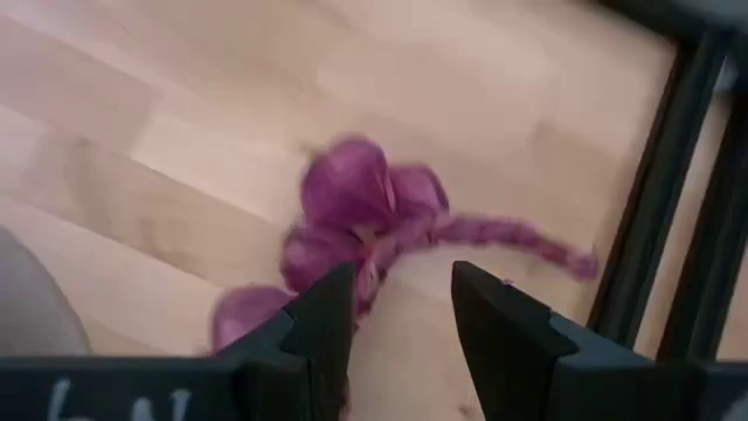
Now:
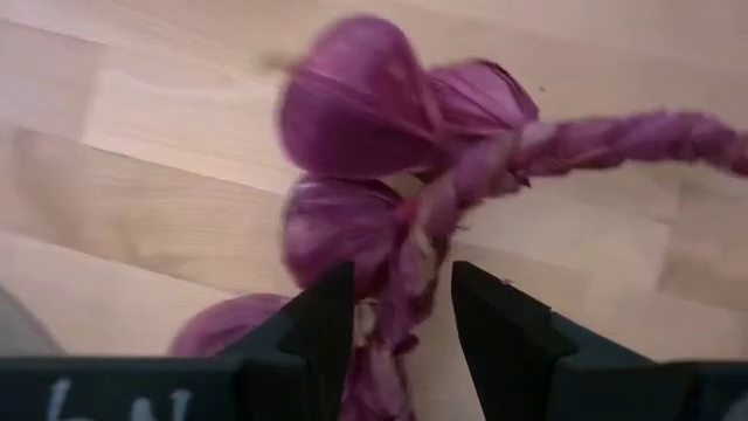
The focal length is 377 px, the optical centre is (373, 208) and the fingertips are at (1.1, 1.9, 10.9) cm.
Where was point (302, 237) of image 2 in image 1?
[302, 255]
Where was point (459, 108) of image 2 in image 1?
[403, 194]
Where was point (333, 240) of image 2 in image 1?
[322, 261]
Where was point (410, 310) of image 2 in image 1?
[358, 309]
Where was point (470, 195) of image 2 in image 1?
[402, 247]
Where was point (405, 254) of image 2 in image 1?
[361, 275]
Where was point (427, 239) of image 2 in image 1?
[375, 268]
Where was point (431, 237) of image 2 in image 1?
[377, 268]
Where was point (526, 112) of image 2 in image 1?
[442, 205]
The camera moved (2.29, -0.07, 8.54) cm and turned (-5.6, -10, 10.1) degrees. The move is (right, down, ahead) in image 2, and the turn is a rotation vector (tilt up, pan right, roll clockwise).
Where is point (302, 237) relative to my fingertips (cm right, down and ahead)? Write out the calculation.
Same point in image 1: (302, 255)
Lens distortion: small
Without the rotation = (302, 255) rotated by (5.6, 10, -10.1) degrees = (375, 223)
Shift in x = 375 - 302 = 73 px
Pixels from centre = 375 - 373 = 2 px
Depth = (focal length · move right - pixels from centre · move ahead) / shift = (377 · 2.29 - 2 · 8.54) / 73 = (863.33 - 17.08) / 73 = 846.25 / 73 = 11.6 cm
Right of the camera = (x - centre x) · depth / focal length = (302 - 373) · 11.6 / 377 = -2.2 cm
Down from the camera = (y - centre y) · depth / focal length = (237 - 208) · 11.6 / 377 = 0.9 cm
Offset = (right, down, depth) - fingertips = (-2.2, 0.9, 11.6) - (1.1, 1.9, 10.9) = (-3.3, -1.0, 0.7) cm
Between the fingers? maybe
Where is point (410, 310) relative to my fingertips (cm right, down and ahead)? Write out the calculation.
Same point in image 1: (358, 309)
Lens distortion: small
Without the rotation = (358, 309) rotated by (5.6, 10, -10.1) degrees = (438, 267)
Shift in y = 267 - 310 = -43 px
Pixels from centre = 267 - 208 = 59 px
Depth = (focal length · move down - pixels from centre · move ahead) / shift = (377 · (-0.07) - 59 · 8.54) / (-43) = (-26.39 - 503.86) / (-43) = -530.25 / (-43) = 12.3 cm
Right of the camera = (x - centre x) · depth / focal length = (410 - 373) · 12.3 / 377 = 1.2 cm
Down from the camera = (y - centre y) · depth / focal length = (310 - 208) · 12.3 / 377 = 3.3 cm
Offset = (right, down, depth) - fingertips = (1.2, 3.3, 12.3) - (1.1, 1.9, 10.9) = (0.1, 1.4, 1.4) cm
Between the fingers? no
